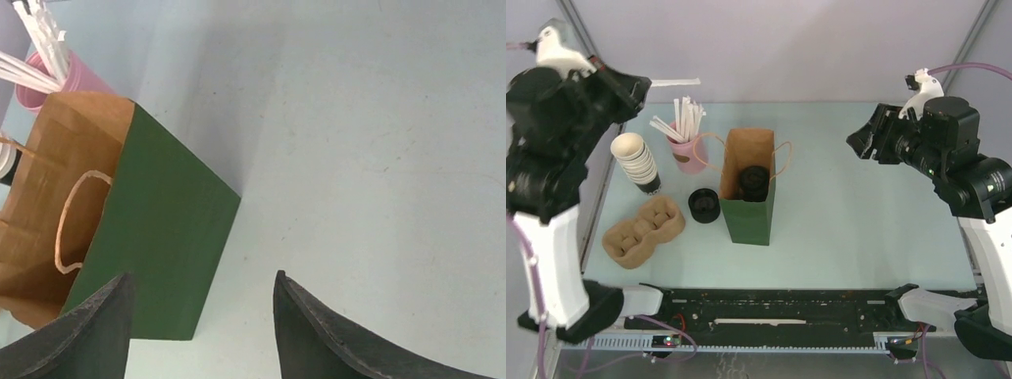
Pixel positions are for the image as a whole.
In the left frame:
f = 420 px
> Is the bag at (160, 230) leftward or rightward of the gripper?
It's left for the bag at (160, 230).
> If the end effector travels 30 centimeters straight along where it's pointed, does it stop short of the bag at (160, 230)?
No
